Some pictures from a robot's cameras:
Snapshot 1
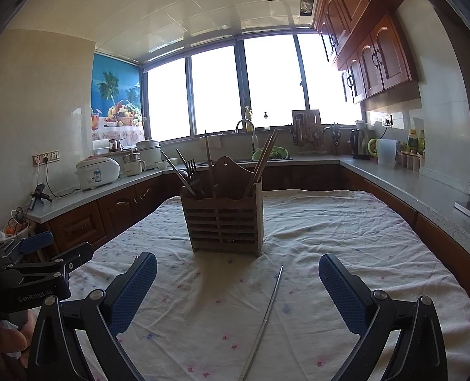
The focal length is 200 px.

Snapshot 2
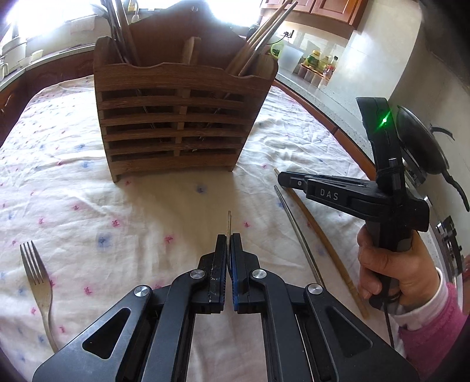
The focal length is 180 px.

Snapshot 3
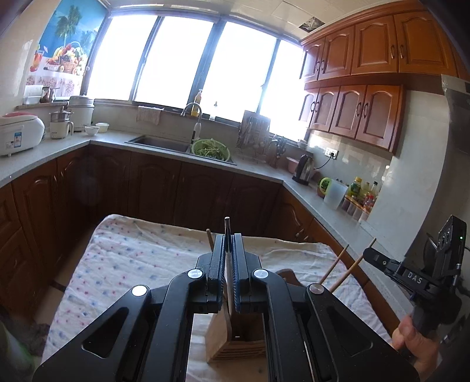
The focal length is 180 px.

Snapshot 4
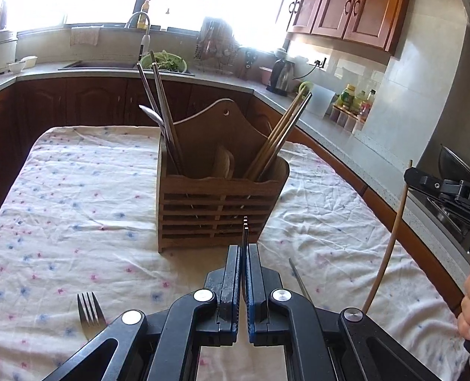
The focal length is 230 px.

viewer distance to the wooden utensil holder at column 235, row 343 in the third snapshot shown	156 mm.
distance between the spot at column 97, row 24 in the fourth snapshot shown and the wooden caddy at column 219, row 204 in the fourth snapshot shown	1901 mm.
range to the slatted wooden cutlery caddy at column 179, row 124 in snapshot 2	142 mm.
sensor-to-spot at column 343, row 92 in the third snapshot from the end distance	662 mm.
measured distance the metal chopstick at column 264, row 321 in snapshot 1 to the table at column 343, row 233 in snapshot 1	282 mm.
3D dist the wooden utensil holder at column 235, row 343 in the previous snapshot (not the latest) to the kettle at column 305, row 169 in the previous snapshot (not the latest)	1341 mm.
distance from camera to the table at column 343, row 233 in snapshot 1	380 mm.
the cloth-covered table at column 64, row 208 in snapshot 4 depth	279 mm.
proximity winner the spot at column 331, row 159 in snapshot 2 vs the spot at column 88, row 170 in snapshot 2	The spot at column 88, row 170 in snapshot 2.
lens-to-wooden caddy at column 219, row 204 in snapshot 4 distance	263 mm.
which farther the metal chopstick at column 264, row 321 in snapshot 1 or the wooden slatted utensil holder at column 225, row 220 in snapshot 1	The wooden slatted utensil holder.
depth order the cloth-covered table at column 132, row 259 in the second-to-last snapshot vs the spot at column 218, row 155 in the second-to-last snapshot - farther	The spot at column 218, row 155 in the second-to-last snapshot.
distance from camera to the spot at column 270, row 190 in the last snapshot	274 mm.
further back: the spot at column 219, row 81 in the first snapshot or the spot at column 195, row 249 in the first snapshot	The spot at column 219, row 81 in the first snapshot.
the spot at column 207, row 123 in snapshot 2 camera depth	155 mm.
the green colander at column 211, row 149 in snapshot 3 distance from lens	1375 mm.
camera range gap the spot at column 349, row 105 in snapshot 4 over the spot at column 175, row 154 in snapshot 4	939 mm.
